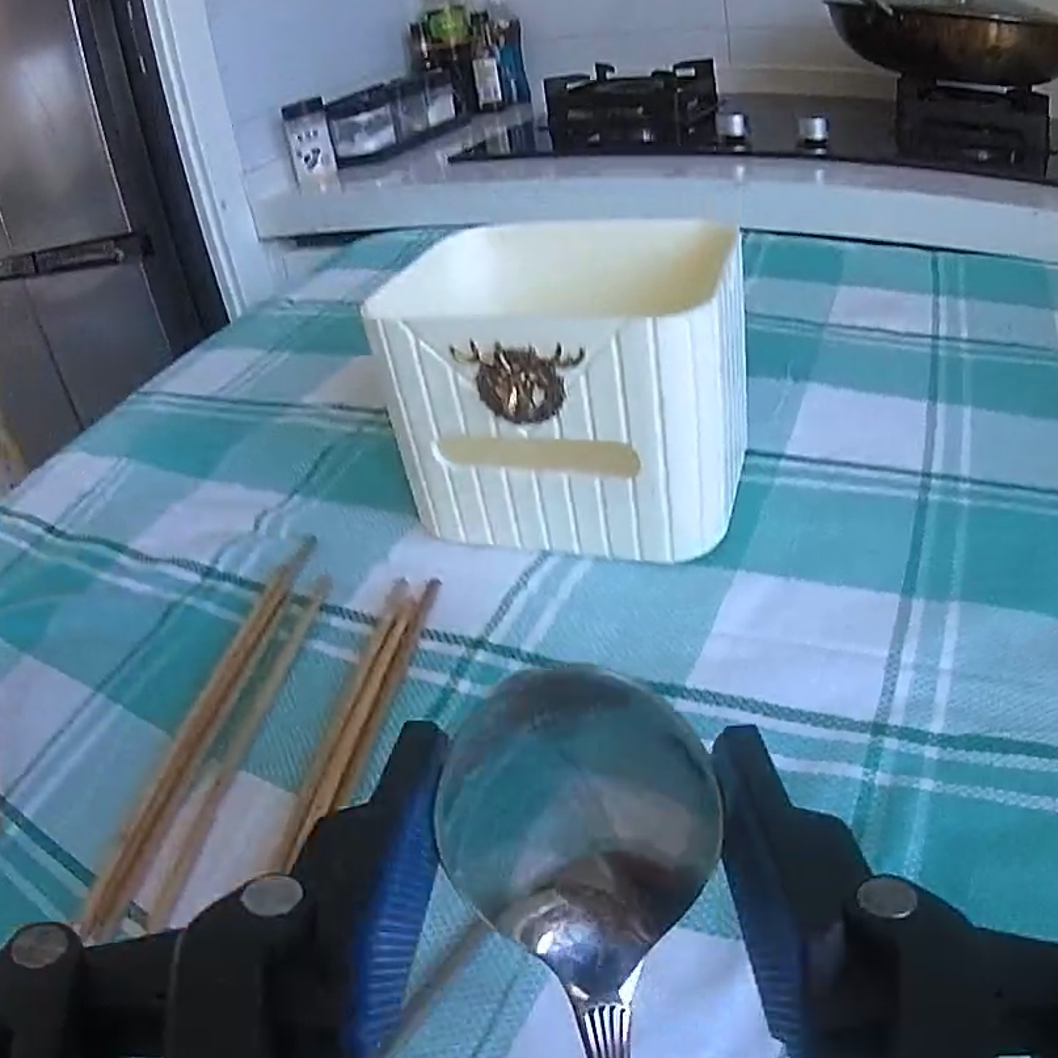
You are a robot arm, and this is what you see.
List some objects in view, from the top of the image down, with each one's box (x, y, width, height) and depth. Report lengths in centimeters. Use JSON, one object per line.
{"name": "seasoning jar", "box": [423, 67, 37, 63], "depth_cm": 106.9}
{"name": "seasoning jar", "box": [389, 75, 44, 68], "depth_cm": 100.1}
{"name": "seasoning jar", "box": [325, 84, 72, 81], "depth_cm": 92.9}
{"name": "seasoning jar", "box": [282, 97, 55, 92], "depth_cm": 88.3}
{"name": "cream plastic box", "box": [362, 219, 385, 343], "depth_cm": 32.6}
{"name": "wooden chopstick", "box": [79, 538, 237, 403], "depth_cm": 25.3}

